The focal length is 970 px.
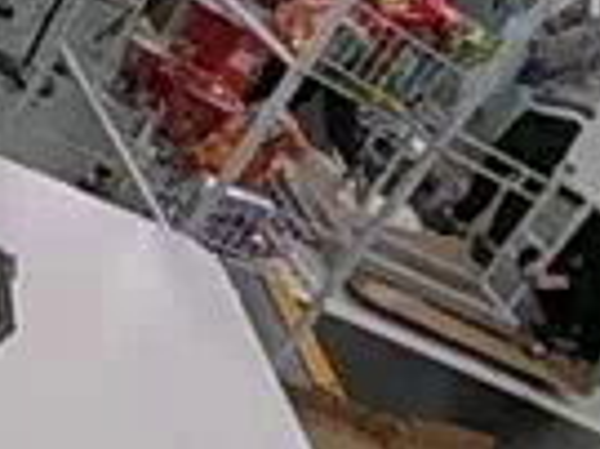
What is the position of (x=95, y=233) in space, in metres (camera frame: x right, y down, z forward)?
(-0.182, 0.008, 0.843)

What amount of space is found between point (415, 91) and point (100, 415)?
0.768 meters

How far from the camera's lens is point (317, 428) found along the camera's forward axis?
2.468m

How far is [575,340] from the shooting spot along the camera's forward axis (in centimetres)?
462.4

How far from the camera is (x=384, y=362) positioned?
3.338m

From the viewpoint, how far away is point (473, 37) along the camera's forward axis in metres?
1.295

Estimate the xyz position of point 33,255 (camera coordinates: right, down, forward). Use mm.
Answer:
(-209, 24, 739)

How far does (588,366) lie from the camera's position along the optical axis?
4.677 meters

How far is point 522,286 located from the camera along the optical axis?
4.676 m

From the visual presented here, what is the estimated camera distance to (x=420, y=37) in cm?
125.6

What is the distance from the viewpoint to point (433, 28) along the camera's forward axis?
4.126 ft

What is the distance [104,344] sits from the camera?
0.688 meters

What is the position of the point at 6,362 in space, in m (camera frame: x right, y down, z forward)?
(-0.186, 0.087, 0.594)
